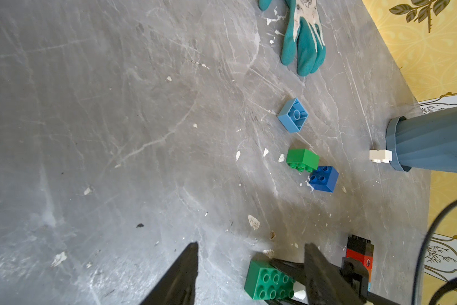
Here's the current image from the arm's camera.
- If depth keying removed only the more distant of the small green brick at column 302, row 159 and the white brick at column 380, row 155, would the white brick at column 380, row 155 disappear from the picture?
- yes
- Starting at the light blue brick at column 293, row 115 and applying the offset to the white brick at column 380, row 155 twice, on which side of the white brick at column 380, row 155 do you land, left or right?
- right
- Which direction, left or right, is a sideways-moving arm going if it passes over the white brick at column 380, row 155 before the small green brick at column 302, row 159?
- left
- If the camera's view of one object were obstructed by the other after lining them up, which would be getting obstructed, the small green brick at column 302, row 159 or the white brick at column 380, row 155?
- the white brick
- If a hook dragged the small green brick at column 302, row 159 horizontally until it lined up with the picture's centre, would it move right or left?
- left
